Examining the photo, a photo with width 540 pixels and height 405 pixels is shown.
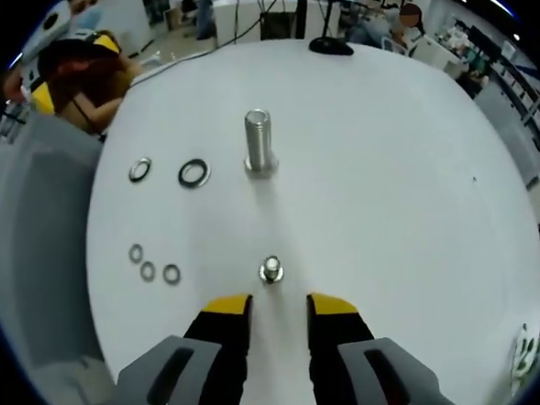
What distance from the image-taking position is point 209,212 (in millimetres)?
173

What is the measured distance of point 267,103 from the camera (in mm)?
238

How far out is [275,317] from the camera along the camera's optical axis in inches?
5.29

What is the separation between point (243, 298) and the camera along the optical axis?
9.4 cm

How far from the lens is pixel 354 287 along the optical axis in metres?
0.142

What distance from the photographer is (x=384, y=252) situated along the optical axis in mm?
154

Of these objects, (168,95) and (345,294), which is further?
(168,95)

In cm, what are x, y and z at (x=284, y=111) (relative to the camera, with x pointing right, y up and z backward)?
(1.8, 11.7, -23.0)

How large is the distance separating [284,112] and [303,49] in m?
0.259

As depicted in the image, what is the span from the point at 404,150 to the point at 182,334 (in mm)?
322

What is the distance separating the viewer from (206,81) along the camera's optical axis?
274 millimetres

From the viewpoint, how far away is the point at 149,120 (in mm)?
238

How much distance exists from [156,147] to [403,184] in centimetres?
30.3

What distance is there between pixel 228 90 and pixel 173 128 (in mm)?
102

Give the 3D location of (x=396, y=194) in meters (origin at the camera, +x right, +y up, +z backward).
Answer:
(0.136, 0.010, -0.179)

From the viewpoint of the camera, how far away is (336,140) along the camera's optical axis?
8.22 inches

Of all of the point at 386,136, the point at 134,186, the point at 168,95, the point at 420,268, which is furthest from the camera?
the point at 168,95

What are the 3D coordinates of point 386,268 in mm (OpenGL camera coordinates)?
(106, -60, -147)

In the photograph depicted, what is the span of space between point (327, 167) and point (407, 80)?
397 millimetres

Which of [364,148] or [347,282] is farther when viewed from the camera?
[364,148]

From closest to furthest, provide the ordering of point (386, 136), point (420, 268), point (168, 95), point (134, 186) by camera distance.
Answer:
point (420, 268)
point (134, 186)
point (386, 136)
point (168, 95)

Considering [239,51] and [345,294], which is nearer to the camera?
[345,294]

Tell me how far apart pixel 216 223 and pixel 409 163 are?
236 mm
